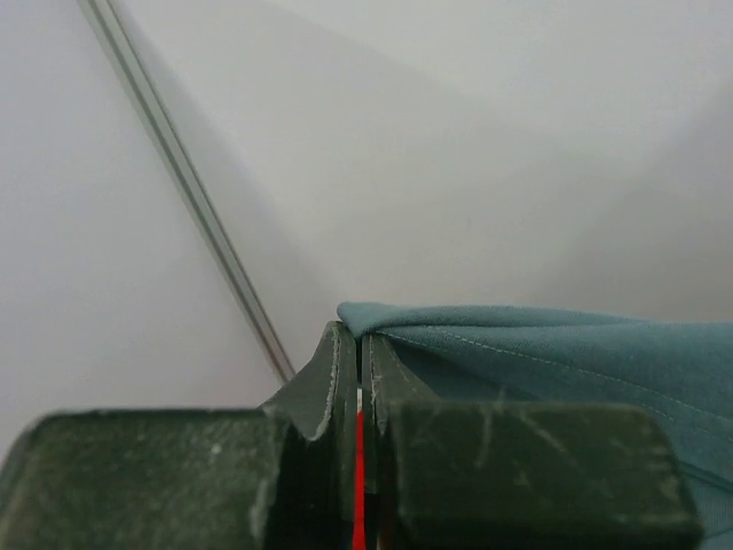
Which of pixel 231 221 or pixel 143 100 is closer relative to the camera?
pixel 143 100

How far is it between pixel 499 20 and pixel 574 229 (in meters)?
0.321

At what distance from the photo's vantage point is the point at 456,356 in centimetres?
14.5

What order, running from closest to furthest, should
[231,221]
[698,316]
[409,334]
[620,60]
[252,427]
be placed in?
[252,427] < [409,334] < [620,60] < [231,221] < [698,316]

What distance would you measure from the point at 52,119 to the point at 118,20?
188 mm

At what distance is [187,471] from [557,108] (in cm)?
67.8

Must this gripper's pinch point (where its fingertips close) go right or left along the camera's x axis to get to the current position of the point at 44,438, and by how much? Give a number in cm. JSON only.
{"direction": "left", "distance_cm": 2.1}

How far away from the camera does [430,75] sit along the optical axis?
1.937ft

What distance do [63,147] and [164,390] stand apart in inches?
11.69

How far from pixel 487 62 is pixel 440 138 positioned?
11.1 centimetres

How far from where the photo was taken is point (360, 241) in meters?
0.715

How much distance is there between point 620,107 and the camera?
1.969ft

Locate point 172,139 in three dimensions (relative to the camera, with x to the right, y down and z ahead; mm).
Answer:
(-274, -194, 628)

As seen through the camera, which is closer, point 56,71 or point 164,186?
point 56,71

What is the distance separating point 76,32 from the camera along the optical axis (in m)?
0.529

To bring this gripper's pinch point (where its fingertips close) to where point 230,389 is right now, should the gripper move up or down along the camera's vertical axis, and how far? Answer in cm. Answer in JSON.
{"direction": "down", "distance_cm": 14.9}

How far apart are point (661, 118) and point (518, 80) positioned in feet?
0.675

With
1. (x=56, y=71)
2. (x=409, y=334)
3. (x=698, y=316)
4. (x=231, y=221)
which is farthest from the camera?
(x=698, y=316)

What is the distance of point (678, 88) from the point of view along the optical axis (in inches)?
23.07

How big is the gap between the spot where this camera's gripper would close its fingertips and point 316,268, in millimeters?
602

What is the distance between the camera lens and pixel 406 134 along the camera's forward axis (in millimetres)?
630

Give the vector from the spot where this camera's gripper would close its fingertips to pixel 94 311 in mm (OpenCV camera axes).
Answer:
(-295, 18, 337)

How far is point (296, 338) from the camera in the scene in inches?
32.34

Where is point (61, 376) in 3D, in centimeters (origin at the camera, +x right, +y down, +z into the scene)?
(-30.8, 9.9, 44.7)

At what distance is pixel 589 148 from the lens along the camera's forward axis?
0.628m

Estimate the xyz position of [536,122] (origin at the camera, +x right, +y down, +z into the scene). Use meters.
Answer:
(0.232, -0.214, 0.615)

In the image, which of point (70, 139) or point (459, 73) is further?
point (459, 73)
